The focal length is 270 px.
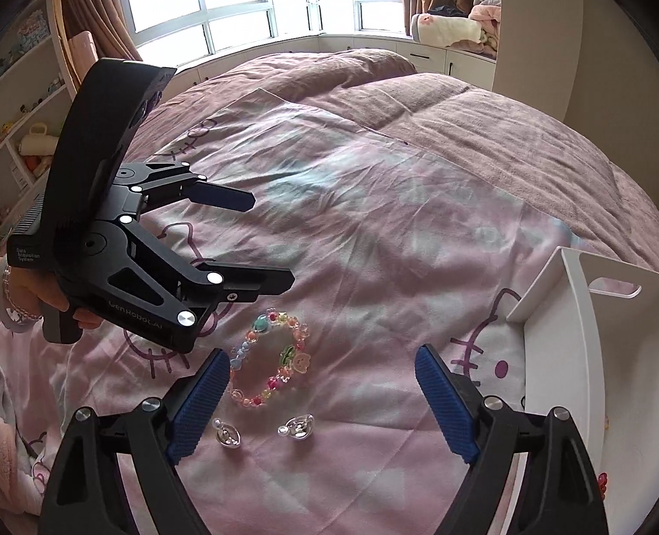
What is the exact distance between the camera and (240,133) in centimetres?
38.4

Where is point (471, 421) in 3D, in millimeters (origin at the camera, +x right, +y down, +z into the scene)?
(48, 51, 69)

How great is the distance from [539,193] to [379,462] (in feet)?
1.240

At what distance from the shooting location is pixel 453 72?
1.169 meters

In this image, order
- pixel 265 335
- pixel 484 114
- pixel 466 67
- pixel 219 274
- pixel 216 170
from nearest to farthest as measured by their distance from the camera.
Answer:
1. pixel 219 274
2. pixel 265 335
3. pixel 216 170
4. pixel 484 114
5. pixel 466 67

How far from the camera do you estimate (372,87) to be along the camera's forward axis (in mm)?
489

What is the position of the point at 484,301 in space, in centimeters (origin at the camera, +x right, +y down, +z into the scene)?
(13.9, 2.9, 20.7)

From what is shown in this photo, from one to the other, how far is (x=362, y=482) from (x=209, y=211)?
0.309 m

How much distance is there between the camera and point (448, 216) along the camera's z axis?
0.261m

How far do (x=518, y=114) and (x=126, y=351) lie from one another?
0.853m

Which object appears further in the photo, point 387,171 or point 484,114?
point 484,114

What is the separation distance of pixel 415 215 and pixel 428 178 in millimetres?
68

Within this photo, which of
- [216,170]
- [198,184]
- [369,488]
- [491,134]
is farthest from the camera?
[491,134]

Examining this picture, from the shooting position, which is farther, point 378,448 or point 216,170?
point 216,170

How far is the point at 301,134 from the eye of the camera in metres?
0.355

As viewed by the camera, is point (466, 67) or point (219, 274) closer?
point (219, 274)

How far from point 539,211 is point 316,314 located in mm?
302

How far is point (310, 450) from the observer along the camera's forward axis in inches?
6.50

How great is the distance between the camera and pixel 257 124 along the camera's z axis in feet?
1.287

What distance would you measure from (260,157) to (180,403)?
0.329 meters

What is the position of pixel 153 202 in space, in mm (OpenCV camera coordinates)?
(-118, -45, 148)

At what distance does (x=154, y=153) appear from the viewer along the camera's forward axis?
15.07 inches

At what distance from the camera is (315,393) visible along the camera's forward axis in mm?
192
